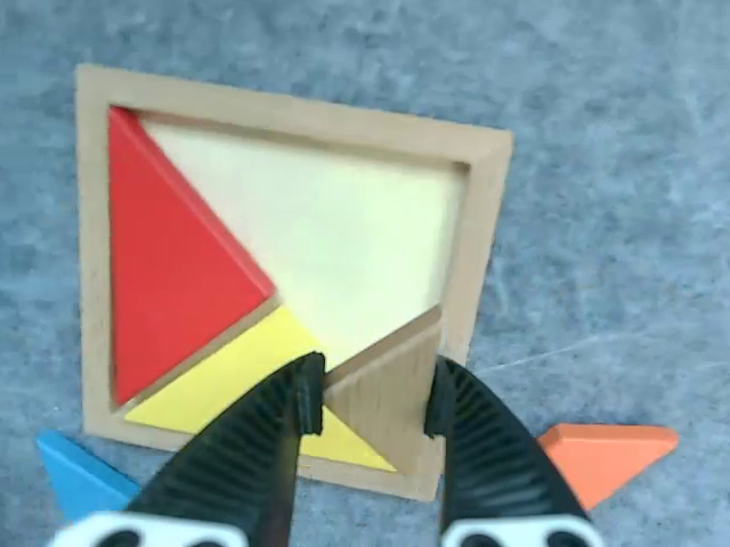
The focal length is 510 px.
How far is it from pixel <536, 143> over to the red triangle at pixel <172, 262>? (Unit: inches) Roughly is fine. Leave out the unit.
4

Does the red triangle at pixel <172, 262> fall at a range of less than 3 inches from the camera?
No.

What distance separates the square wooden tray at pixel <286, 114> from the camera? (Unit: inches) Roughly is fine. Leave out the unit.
5

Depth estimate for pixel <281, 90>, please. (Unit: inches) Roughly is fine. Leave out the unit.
6

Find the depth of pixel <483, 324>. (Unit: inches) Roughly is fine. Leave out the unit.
6

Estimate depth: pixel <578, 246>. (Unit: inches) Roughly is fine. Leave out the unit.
6

